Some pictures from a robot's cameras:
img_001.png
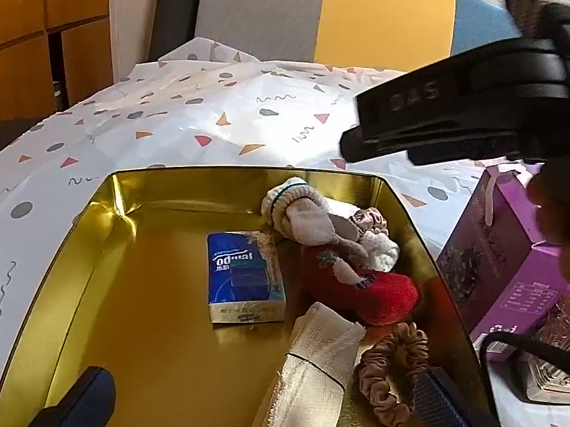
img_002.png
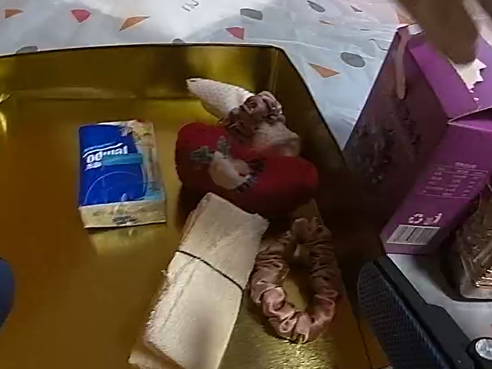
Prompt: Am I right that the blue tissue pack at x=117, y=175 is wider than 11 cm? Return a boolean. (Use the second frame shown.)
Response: false

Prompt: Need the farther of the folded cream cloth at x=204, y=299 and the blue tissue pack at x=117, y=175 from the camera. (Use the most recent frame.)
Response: Probably the blue tissue pack.

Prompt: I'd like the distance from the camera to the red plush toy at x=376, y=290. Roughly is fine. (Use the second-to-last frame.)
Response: 25 cm from the camera.

